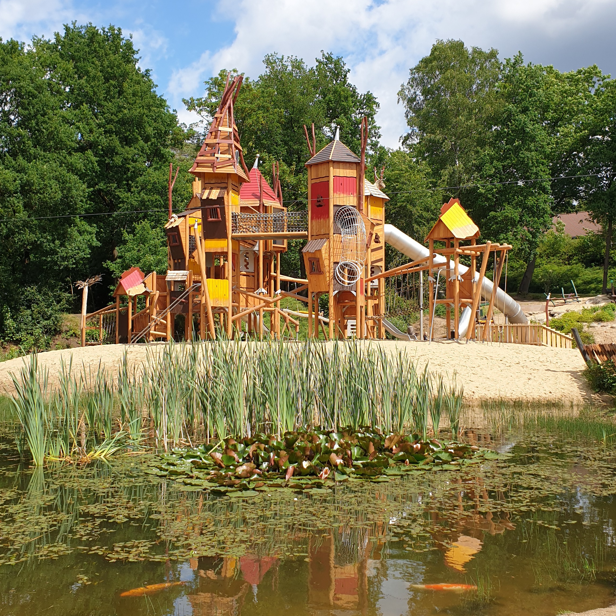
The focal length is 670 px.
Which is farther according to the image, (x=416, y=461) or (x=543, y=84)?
(x=543, y=84)

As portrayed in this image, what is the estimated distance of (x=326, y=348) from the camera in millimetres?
11617

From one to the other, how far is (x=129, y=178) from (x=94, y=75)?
18.7ft

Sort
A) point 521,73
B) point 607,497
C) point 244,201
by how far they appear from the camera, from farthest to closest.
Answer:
point 521,73 → point 244,201 → point 607,497

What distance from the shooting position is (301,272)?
3803 centimetres

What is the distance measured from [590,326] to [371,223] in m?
10.9

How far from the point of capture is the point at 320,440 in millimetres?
9261

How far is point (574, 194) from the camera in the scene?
41.5 metres

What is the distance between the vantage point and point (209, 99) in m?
41.1

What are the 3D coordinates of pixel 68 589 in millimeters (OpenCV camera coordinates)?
(-1942, 2289, 5568)

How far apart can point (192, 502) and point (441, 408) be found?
597 cm

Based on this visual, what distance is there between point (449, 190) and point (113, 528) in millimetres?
37153

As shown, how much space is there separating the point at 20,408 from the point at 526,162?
33.8 meters

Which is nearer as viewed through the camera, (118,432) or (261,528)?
(261,528)

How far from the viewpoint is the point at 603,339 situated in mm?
25698

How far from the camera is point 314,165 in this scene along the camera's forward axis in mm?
22668

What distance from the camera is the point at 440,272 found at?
32.4 metres

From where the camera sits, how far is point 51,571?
19.5 ft

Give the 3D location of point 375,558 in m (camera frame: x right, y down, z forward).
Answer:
(0.62, 2.30, 6.21)

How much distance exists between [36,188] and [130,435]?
22.3 metres

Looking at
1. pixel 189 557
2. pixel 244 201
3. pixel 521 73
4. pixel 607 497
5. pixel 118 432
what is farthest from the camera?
pixel 521 73

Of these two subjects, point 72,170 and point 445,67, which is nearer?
point 72,170

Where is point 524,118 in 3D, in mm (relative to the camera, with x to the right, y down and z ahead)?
(12444, -10882, 38184)
